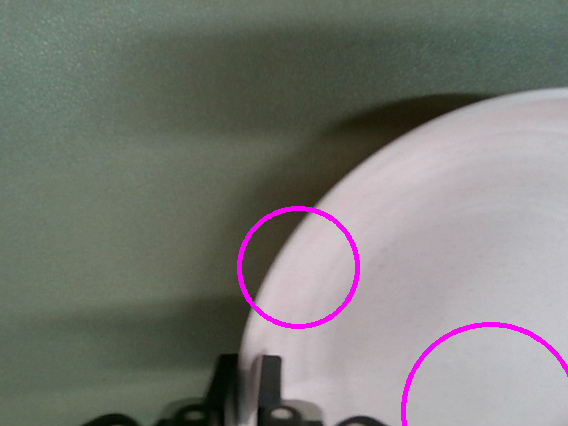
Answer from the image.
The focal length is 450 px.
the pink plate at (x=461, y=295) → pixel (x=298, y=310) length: 6.4 cm.
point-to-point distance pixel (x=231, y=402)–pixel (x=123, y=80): 10.4 cm.
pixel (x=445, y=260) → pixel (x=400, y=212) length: 2.8 cm.
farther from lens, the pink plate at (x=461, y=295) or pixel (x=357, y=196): The pink plate at (x=461, y=295).
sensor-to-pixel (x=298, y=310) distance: 16.2 cm.
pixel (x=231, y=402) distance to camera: 13.1 cm.
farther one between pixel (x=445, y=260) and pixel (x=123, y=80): Pixel (x=445, y=260).
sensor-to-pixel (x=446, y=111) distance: 16.0 cm.
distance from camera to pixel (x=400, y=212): 15.7 cm.
